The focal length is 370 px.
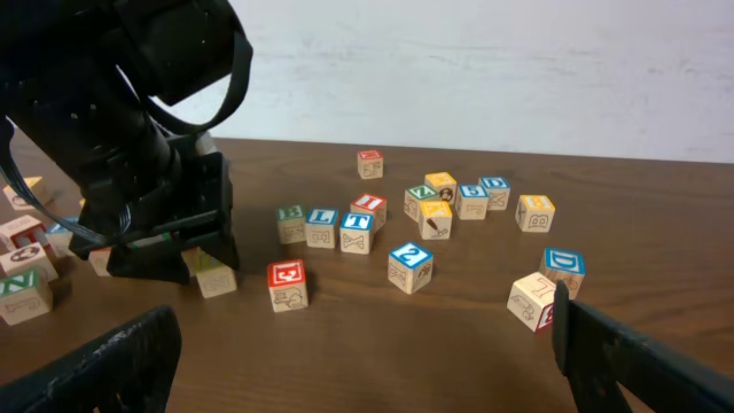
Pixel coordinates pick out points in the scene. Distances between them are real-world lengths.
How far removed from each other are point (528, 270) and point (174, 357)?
341 millimetres

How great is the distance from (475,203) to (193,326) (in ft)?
1.013

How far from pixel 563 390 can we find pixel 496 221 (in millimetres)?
208

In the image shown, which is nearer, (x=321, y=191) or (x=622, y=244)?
(x=622, y=244)

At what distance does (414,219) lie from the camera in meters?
0.431

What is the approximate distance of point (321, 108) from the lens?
609 mm

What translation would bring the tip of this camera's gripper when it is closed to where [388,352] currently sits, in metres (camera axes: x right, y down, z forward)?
(0.019, 0.077, 0.186)

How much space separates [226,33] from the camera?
218 millimetres

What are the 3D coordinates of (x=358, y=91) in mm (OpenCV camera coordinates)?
(-8, -179, 586)

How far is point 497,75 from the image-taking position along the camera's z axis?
0.545m

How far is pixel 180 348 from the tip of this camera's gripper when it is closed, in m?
0.044

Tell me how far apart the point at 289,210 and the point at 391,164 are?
0.711ft

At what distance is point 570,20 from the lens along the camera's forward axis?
0.495 metres

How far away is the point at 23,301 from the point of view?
30.3cm

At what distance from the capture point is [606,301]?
1.068ft

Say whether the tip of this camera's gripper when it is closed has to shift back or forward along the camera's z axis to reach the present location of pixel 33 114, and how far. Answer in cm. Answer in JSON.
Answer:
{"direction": "forward", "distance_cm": 8.0}

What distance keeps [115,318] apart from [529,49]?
0.583 meters

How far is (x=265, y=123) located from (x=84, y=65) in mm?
466

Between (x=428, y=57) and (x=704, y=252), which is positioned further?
(x=428, y=57)

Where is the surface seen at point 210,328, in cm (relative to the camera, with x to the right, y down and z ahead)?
(-12.5, 10.1, 30.2)

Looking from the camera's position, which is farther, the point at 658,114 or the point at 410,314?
the point at 658,114

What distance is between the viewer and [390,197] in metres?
0.479

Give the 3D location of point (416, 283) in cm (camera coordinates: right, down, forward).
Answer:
(4.8, 7.0, 33.2)

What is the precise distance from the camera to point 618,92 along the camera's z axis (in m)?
0.531

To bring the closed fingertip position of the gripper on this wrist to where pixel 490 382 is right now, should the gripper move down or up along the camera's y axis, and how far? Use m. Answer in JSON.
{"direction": "down", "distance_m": 0.090}

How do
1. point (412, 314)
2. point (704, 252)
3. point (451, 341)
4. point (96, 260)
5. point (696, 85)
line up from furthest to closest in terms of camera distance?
point (696, 85)
point (704, 252)
point (96, 260)
point (412, 314)
point (451, 341)

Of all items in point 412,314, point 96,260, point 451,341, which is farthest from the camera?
point 96,260
